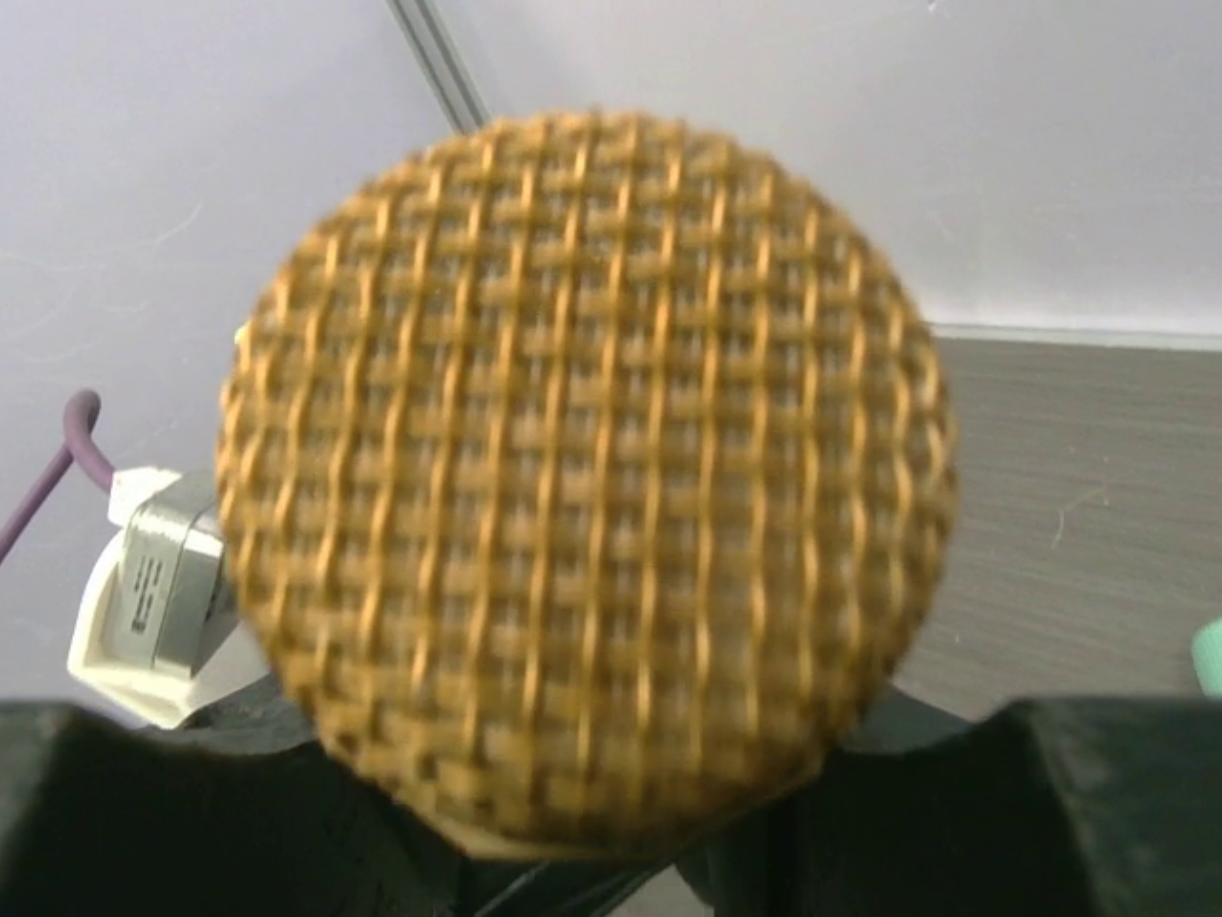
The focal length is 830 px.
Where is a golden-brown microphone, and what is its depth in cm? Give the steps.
Location: (585, 444)
Edges: (271, 658), (908, 299)
Size in pixels = sqrt((908 - 271)^2 + (658 - 299)^2) = 731 px
True size ≈ 5.6 cm
Distance from the camera = focal length * true size / size in pixels = 830 * 5.6 / 731 = 6.4 cm
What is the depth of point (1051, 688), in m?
0.383
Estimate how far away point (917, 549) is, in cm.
6.1
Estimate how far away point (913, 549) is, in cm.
6.1
